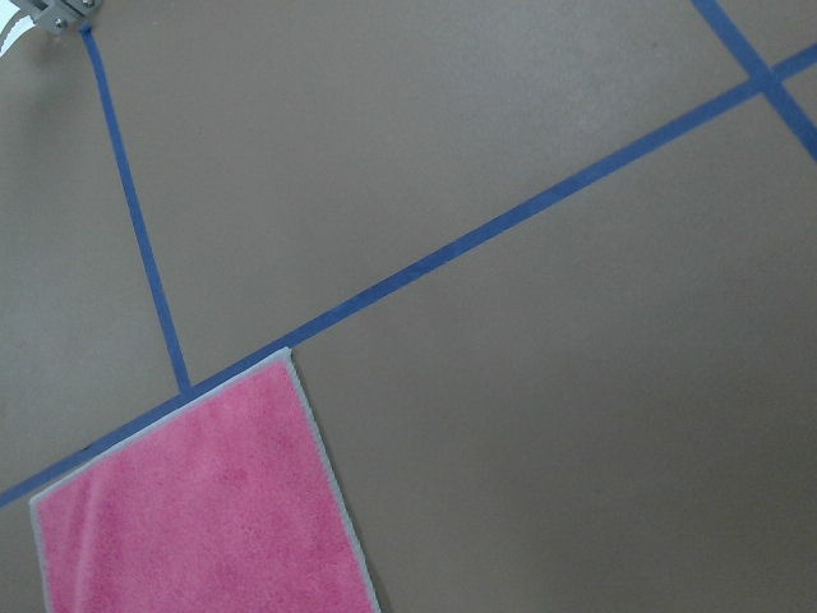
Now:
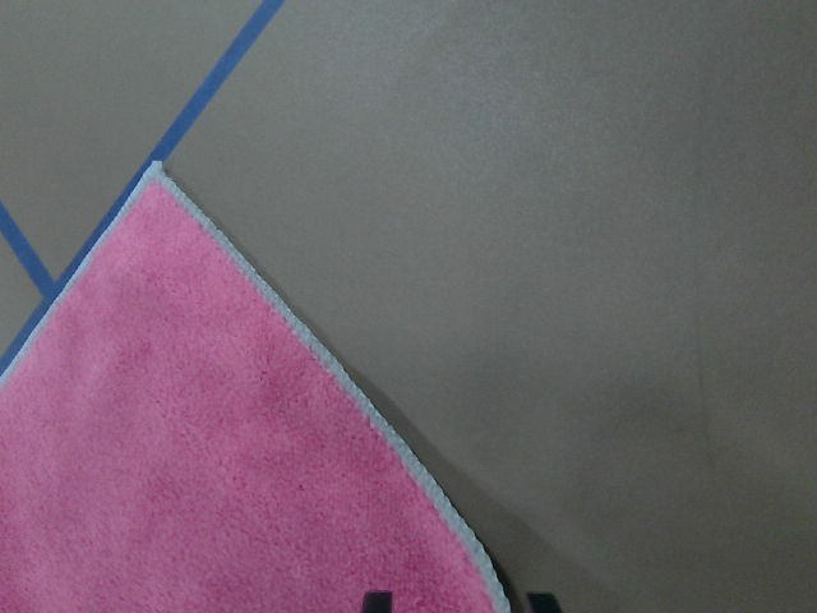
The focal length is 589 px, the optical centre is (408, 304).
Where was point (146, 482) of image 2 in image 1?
[218, 563]
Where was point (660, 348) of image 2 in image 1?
out of view
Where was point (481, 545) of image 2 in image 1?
out of view
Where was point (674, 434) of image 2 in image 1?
out of view
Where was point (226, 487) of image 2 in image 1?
[268, 595]
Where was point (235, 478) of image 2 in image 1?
[276, 593]
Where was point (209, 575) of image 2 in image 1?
out of view
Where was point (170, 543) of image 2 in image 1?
[222, 610]
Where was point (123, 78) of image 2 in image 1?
[282, 266]
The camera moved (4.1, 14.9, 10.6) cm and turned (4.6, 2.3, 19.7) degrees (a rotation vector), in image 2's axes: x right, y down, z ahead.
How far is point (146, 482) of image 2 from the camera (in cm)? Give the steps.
In image 1: (218, 563)
Lens distortion: small
Corrected for the turn = (218, 563) rotated by (-4.6, -2.3, -19.7) degrees = (296, 681)
Disparity in y = 681 - 482 = 199 px
Pixels from centre = 681 - 304 = 377 px
Depth = (focal length * move down - pixels from centre * move ahead) / disparity = (589 * 14.9 - 377 * 10.6) / 199 = (8776.1 - 3996.2) / 199 = 4779.9 / 199 = 24.0 cm
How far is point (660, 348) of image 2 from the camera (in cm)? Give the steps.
In image 1: out of view, so can't triangulate
Estimated depth ≈ 17.5 cm
